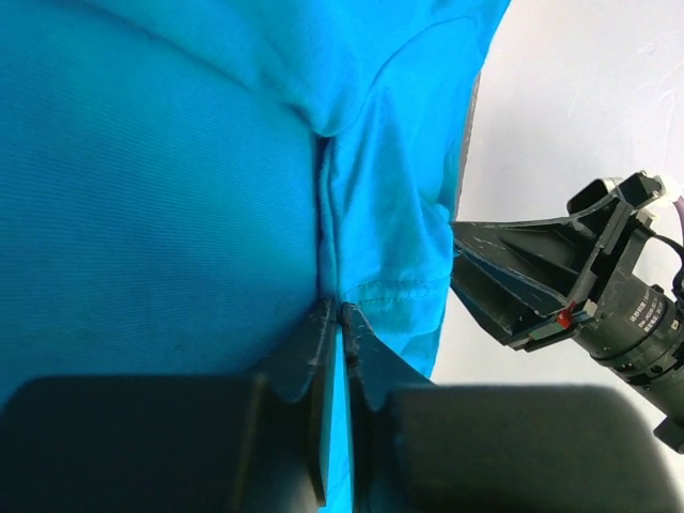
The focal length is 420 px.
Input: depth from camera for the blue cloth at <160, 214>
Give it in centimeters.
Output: Roughly 7.2 centimeters from the viewpoint.
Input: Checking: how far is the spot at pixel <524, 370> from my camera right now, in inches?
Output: Around 17.7 inches.
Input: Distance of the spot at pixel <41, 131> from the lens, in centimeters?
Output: It's about 5.4 centimeters away.
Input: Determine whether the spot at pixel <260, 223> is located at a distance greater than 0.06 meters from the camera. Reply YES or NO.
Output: YES
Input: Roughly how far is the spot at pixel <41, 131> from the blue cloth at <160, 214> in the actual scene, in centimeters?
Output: About 2.1 centimeters, straight-line.
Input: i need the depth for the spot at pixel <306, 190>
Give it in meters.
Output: Roughly 0.109 meters from the viewpoint.
